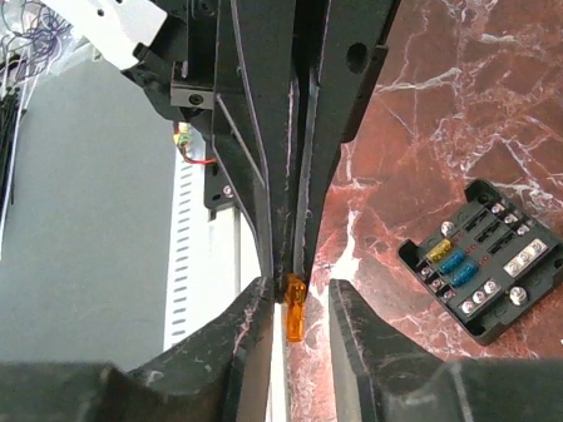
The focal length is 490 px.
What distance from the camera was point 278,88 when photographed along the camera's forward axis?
0.482 ft

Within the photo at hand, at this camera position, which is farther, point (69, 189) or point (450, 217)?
point (69, 189)

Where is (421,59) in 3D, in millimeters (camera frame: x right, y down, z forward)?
(133, -143, 463)

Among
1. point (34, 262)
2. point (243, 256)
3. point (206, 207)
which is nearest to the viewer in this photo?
point (243, 256)

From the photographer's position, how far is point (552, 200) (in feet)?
1.141

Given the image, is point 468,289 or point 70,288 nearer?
point 468,289

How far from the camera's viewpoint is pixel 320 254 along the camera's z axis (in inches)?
16.87

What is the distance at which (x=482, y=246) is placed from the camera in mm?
335

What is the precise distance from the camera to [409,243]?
363 millimetres

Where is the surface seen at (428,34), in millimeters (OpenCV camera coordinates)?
(141, -170, 471)

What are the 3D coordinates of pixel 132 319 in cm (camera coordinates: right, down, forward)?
(-15.3, 11.2, 51.0)

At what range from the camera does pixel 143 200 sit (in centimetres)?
57.9

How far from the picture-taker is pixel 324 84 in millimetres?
147

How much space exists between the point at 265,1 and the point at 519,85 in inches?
13.13

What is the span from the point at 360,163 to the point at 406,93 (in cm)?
8.0

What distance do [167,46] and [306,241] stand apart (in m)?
0.283

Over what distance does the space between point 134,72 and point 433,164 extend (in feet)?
0.841

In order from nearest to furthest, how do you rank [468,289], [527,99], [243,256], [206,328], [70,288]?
[206,328]
[468,289]
[527,99]
[243,256]
[70,288]

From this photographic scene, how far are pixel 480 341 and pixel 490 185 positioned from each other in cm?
10.9

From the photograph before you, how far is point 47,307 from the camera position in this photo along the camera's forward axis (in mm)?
590

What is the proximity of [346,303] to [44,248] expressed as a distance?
61.6 cm

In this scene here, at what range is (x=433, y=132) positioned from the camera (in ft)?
1.388
